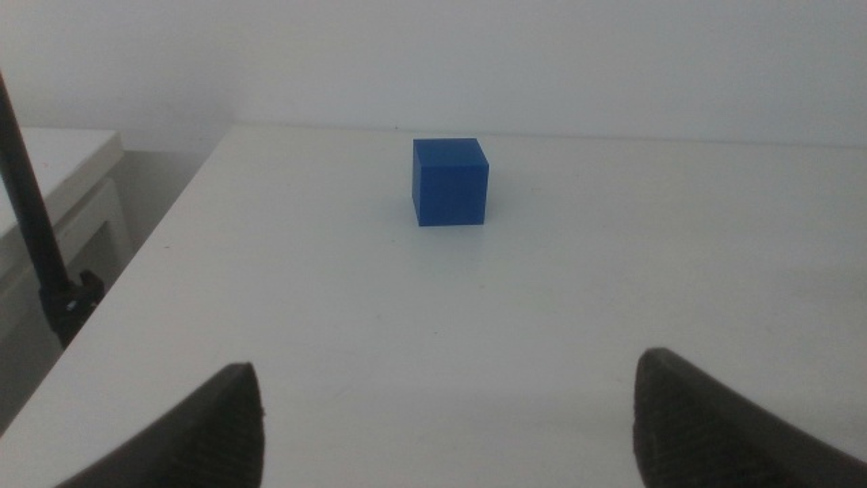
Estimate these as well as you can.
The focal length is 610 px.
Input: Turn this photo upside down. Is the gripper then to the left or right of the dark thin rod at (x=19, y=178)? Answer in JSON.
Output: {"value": "left"}
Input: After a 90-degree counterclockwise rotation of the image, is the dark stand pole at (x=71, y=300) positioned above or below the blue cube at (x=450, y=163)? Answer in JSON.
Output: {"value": "below"}
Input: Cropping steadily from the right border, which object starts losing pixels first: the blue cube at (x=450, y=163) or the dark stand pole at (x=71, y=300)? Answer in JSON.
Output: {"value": "the blue cube"}
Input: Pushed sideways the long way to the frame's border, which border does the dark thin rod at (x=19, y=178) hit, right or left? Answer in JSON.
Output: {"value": "right"}
